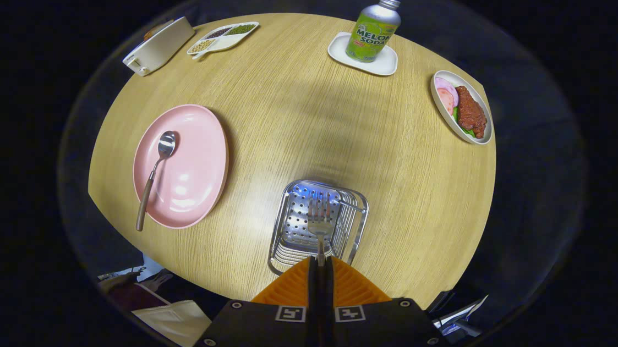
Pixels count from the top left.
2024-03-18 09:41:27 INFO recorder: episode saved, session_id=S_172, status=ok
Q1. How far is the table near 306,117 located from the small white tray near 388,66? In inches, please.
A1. My estimate is 8.3 in.

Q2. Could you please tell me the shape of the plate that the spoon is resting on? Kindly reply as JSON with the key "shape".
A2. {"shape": "round"}

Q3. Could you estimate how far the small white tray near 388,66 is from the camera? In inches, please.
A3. The camera is 10.3 in from the small white tray near 388,66.

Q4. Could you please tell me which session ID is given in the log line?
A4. S_172

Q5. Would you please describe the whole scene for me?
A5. A light wooden table holds a pink plate with a metal spoon on it, a metal wire basket, and a green drink container on a small white dish. There is also a white dish of food on the right, and a divided white dish and a white container at the upper left. The dark and orange jaws of a gripper reach in from the bottom edge.

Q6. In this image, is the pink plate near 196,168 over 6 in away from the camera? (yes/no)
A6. Yes.

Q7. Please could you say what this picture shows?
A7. It shows a gripper's view of a wooden table set with dishes, food, a drink and a metal wire basket.

